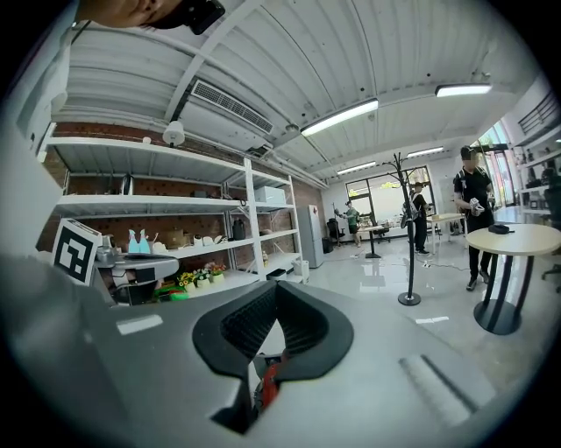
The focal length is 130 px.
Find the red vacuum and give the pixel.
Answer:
(266, 385)

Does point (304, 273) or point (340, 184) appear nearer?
point (304, 273)

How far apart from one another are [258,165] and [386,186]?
4.37m

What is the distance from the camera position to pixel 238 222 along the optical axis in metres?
1.32

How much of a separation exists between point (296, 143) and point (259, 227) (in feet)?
6.51

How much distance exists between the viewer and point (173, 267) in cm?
16.9

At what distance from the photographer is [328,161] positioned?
3.43m

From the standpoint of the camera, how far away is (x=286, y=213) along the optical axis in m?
3.15

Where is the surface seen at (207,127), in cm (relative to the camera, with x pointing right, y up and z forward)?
(-93.8, 119.3, 139.0)

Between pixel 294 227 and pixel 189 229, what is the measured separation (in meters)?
2.24

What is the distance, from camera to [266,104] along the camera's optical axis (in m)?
1.54

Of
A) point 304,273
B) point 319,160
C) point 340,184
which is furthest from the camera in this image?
point 340,184

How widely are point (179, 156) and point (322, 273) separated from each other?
9.401ft

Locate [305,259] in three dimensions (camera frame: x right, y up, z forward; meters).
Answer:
(0.604, -0.945, 2.935)

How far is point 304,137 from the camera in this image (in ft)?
8.09

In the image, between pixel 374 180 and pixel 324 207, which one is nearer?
pixel 374 180

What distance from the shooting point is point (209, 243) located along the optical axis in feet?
3.50

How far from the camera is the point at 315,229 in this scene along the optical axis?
294.9 centimetres
